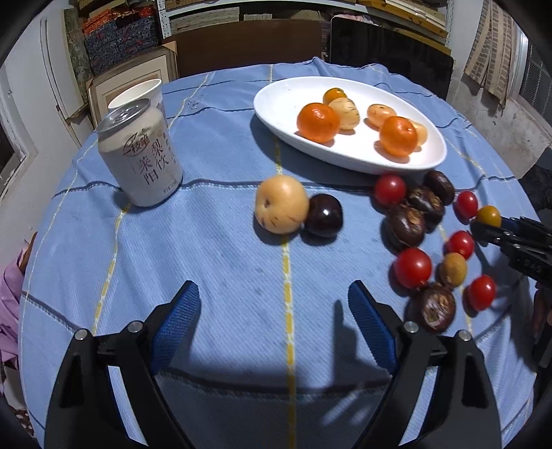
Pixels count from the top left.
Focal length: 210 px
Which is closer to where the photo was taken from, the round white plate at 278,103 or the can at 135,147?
The can

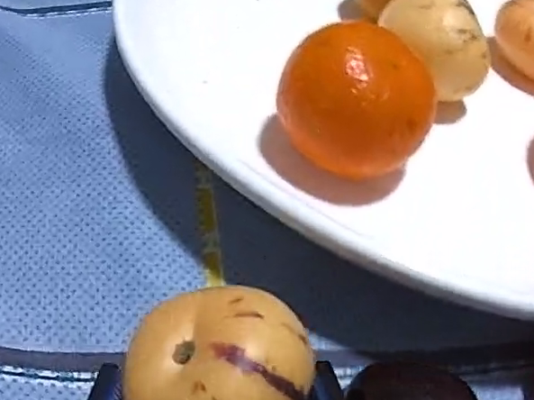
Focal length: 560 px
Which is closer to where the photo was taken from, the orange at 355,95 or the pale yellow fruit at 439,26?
The orange

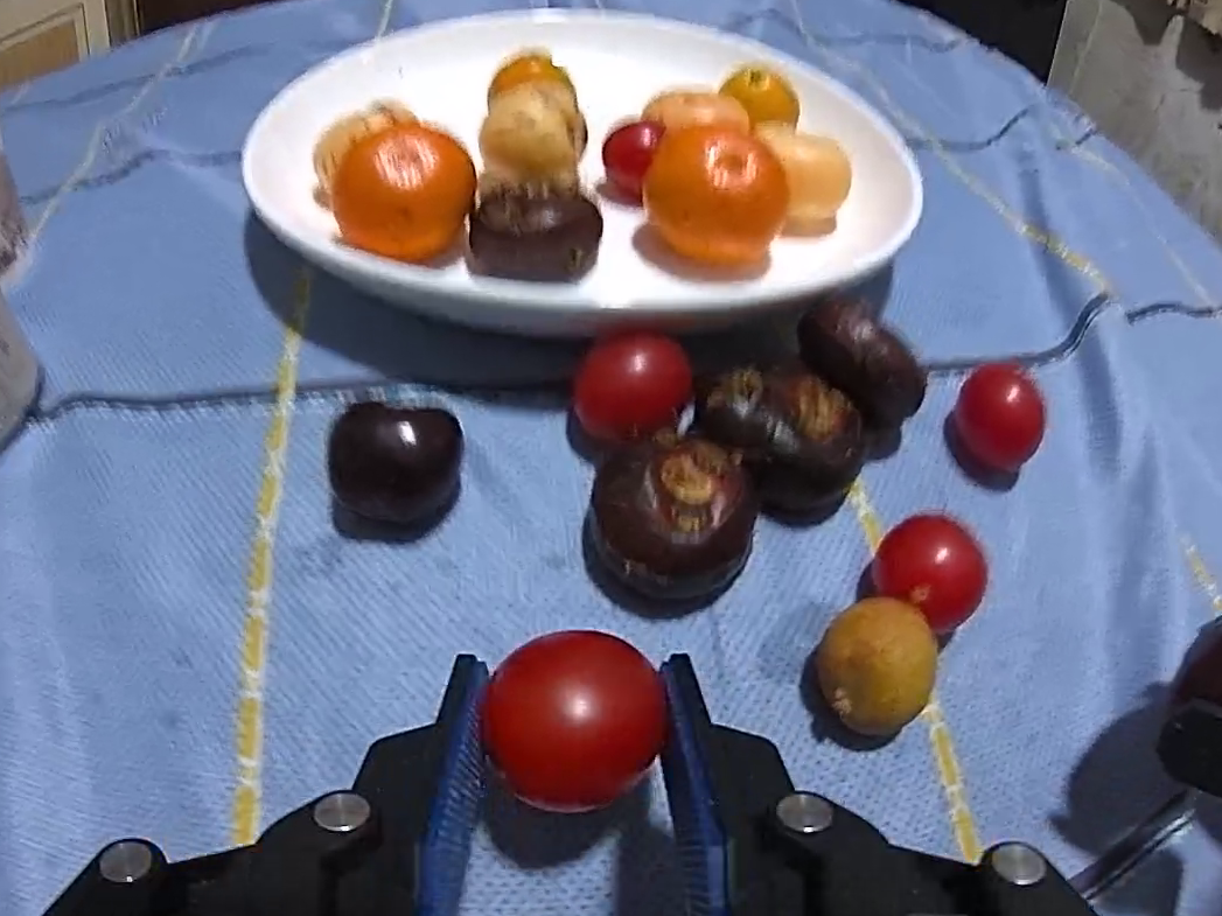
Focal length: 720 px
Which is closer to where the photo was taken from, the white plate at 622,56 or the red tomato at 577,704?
The red tomato

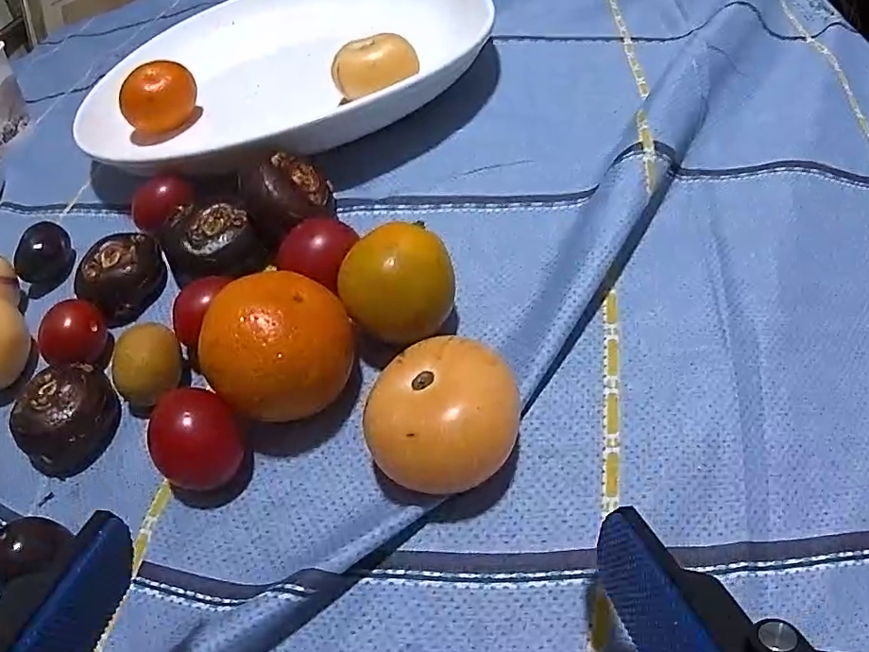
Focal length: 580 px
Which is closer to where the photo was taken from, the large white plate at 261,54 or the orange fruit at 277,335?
The orange fruit

